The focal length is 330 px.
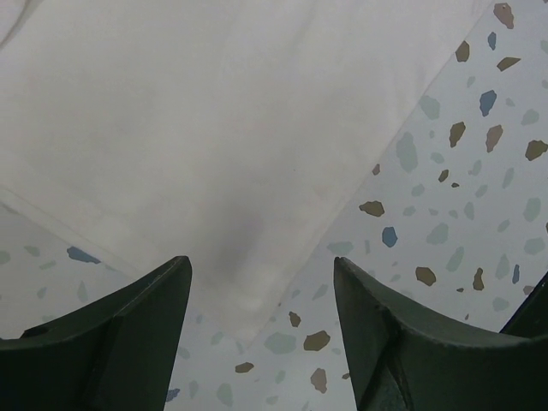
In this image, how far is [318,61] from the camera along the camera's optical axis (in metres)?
0.22

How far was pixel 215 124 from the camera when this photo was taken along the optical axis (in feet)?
0.71

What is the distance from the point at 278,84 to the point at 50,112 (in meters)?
0.14

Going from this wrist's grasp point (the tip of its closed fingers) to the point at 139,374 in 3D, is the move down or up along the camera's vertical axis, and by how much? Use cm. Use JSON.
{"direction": "down", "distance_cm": 2.2}

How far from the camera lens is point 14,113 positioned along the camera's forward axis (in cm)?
19.8

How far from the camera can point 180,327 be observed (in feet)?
0.43

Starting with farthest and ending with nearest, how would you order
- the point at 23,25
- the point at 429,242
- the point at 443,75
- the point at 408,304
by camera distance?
the point at 429,242 > the point at 443,75 > the point at 23,25 > the point at 408,304

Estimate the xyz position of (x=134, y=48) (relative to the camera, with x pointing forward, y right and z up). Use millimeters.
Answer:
(201, -89, 97)

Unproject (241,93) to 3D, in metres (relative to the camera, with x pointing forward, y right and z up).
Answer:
(0.215, -0.024, 0.074)

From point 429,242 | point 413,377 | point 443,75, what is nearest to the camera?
point 413,377

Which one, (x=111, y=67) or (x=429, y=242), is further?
(x=429, y=242)

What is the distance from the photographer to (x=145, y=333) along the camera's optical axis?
0.10 metres

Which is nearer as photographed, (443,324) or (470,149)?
(443,324)

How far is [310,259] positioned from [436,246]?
0.10 m

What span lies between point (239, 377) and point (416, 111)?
0.23 meters

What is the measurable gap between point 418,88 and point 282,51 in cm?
9.8

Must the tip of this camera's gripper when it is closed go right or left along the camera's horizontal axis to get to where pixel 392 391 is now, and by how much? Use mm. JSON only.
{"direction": "right", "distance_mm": 34}

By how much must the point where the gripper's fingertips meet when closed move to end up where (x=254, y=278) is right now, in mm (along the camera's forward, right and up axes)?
(89, -9, -26)

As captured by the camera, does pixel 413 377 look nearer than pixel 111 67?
Yes

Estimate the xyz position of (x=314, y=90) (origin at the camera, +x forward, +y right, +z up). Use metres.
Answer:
(0.222, 0.023, 0.078)

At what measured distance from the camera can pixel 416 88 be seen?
0.760 ft

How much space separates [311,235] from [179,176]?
0.10 meters

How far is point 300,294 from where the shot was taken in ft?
0.80

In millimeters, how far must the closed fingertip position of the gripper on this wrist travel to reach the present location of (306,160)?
102

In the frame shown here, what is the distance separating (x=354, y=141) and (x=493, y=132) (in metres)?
0.11

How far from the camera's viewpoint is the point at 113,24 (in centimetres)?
19.7

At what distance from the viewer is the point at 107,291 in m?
0.22
